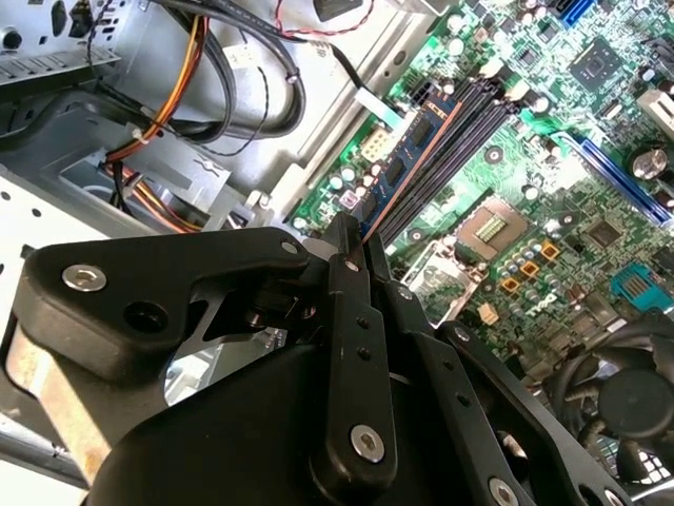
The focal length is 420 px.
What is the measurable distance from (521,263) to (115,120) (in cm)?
28.1

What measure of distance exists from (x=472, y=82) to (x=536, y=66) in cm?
3.9

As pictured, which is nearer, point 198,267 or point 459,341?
point 198,267

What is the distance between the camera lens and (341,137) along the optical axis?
0.28 m

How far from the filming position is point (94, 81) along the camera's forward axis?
0.23m

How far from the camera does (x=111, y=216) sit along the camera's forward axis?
0.20 metres

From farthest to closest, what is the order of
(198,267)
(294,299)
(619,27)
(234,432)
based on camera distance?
(619,27) → (294,299) → (198,267) → (234,432)

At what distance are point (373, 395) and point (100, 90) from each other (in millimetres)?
237

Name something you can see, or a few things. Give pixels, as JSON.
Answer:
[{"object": "ram", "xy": [405, 153]}]

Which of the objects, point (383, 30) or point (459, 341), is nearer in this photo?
point (459, 341)

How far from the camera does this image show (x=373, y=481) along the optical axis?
0.185 feet

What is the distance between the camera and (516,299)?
33.0 cm

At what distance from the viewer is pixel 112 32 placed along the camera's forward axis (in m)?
0.24

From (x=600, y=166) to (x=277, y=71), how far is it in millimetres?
215

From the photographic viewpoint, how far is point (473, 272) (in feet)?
1.02

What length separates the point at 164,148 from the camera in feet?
0.76

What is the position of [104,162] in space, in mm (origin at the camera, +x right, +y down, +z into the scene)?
(-133, -51, 239)

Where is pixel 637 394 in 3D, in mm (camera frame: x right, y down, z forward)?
(182, 86, 248)
